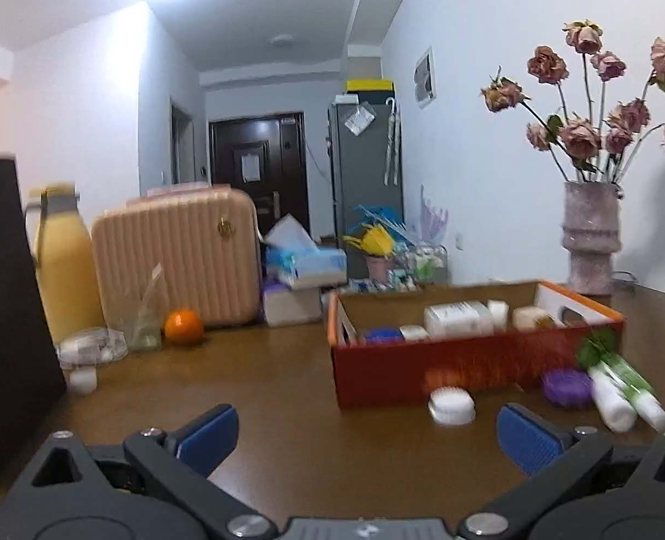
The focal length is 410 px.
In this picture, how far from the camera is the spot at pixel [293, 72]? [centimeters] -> 443.0
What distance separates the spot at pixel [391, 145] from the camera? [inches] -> 124.8
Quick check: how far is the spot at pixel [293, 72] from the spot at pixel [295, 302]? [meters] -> 4.465
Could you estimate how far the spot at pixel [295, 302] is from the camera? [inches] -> 27.3
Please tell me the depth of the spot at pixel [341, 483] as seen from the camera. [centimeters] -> 26.9
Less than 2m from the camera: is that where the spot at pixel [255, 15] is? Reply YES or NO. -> NO
